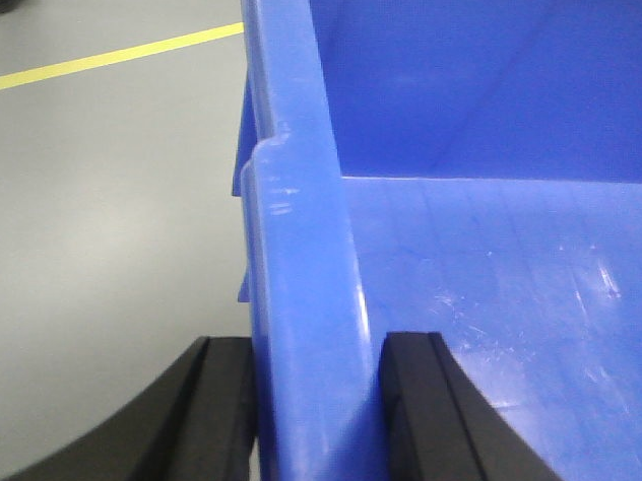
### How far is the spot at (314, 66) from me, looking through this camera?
About 12.5 centimetres

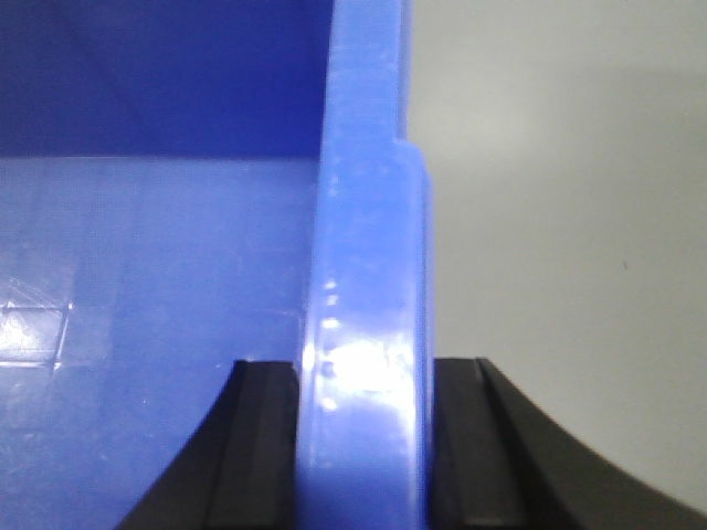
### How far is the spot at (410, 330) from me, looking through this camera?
About 9.5 centimetres

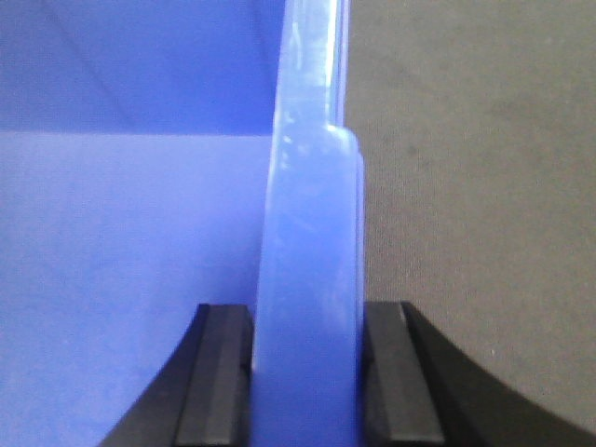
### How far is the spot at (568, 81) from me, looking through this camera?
About 55.4 centimetres

